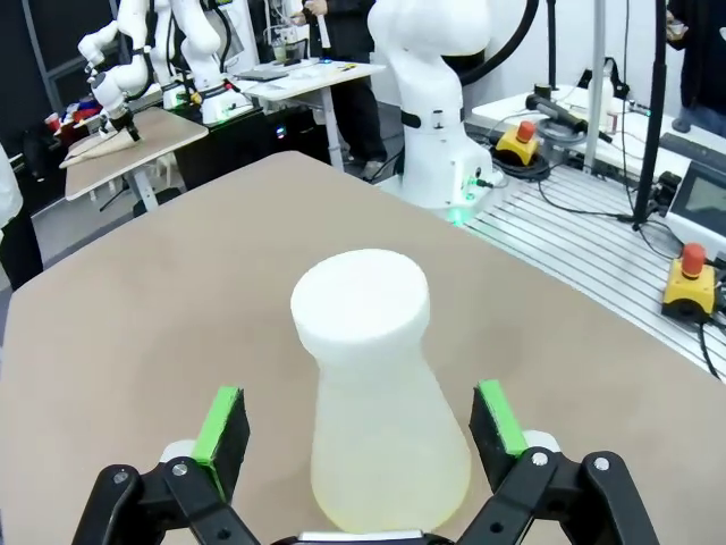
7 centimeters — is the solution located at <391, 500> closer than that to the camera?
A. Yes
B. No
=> B.
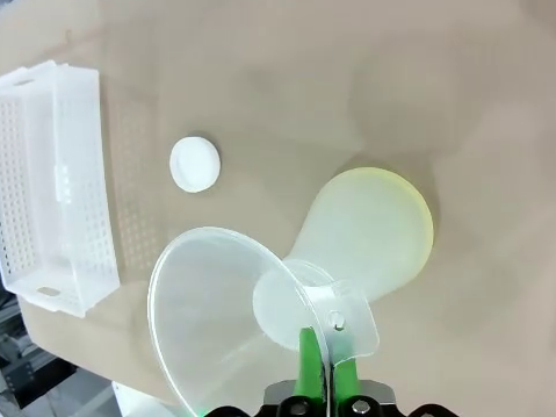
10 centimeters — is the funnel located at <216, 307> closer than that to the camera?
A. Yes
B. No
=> B.
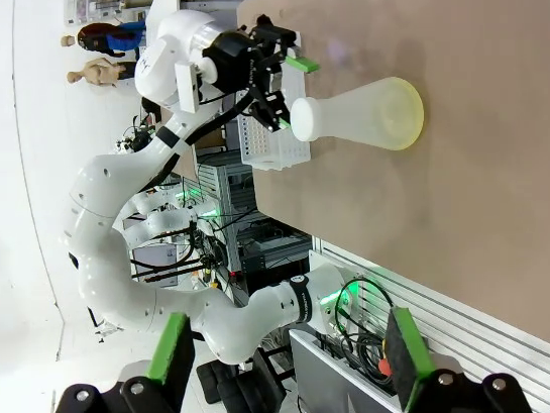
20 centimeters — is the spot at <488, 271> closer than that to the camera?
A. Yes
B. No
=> B.
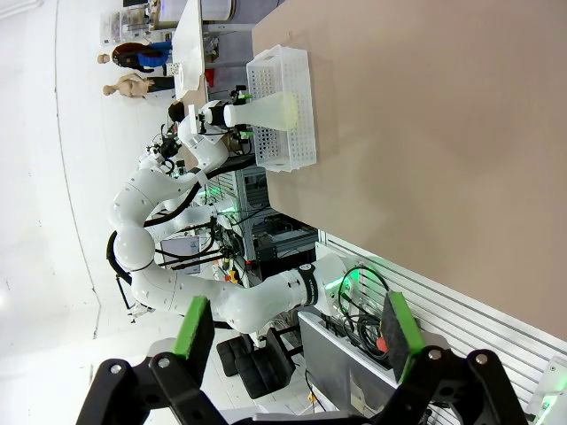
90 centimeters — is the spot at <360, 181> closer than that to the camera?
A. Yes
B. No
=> A.
